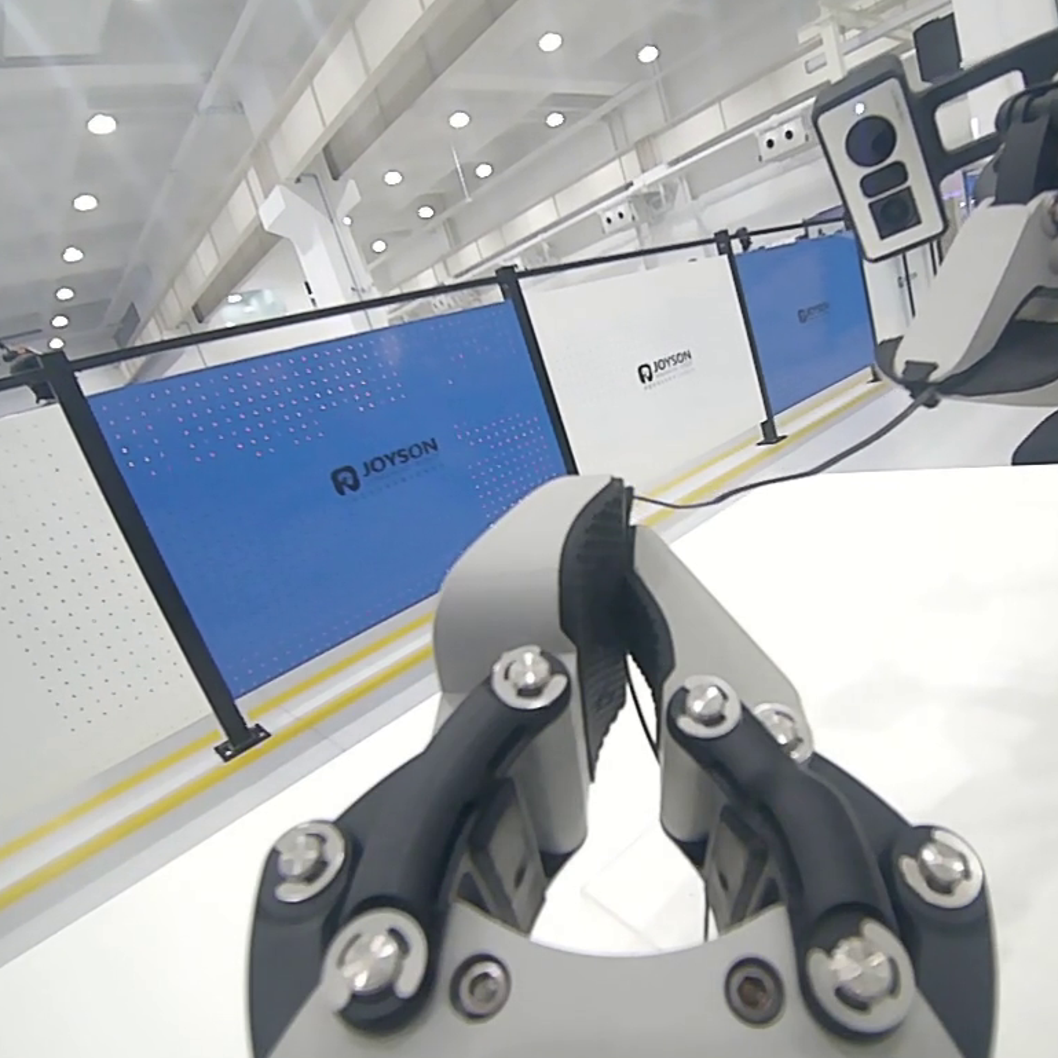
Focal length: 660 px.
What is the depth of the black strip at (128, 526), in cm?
171.8
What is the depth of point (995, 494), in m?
0.57
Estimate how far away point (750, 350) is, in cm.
352.6
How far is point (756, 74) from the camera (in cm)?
526.2
